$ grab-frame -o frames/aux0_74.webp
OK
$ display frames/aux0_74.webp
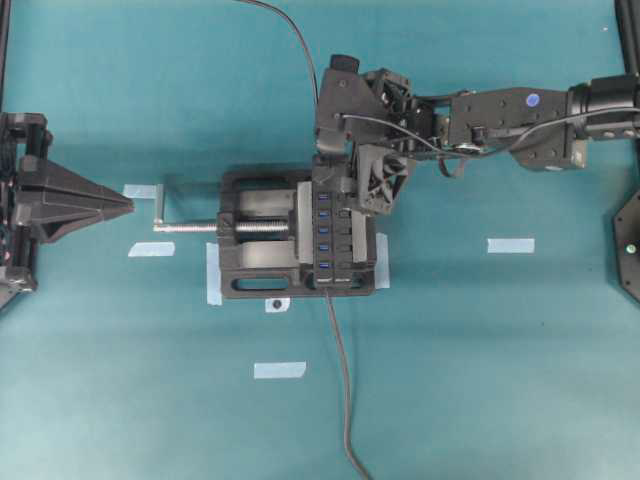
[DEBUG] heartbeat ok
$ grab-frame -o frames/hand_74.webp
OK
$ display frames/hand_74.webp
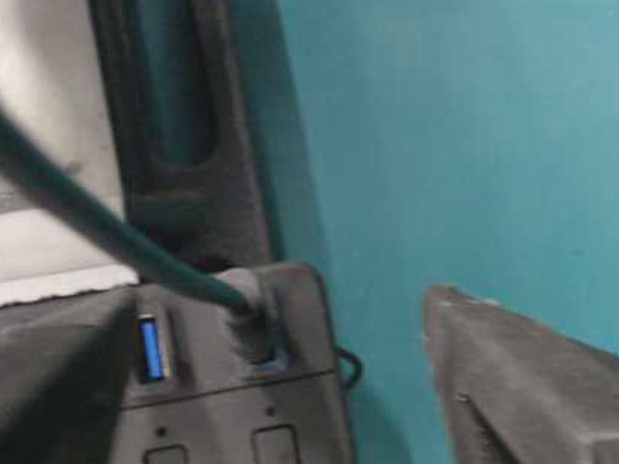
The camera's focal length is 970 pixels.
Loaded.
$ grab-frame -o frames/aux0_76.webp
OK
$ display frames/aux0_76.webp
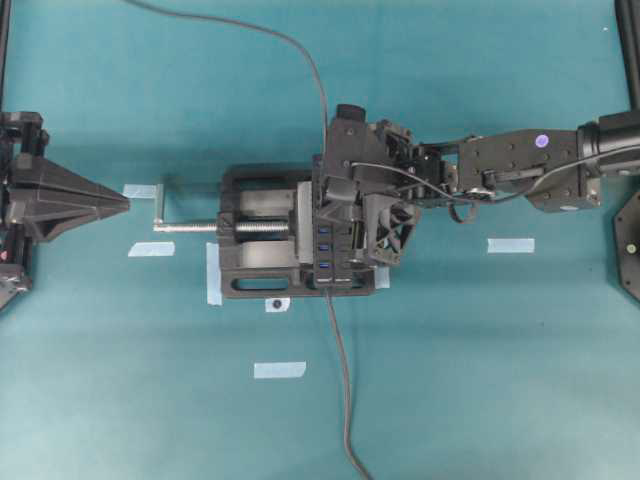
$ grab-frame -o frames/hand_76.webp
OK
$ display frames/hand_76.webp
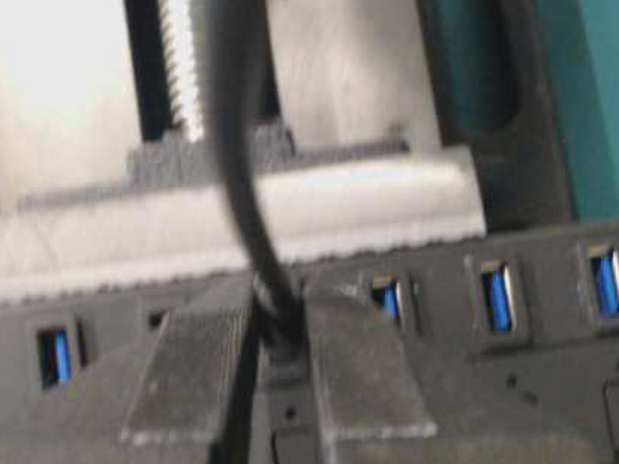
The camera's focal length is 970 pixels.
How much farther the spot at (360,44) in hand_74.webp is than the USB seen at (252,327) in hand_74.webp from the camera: 0.084 m.
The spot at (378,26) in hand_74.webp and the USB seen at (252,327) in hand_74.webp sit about 0.113 m from each other.
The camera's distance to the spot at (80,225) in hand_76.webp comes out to 0.185 m.
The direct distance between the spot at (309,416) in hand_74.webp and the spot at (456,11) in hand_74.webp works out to 0.125 m.
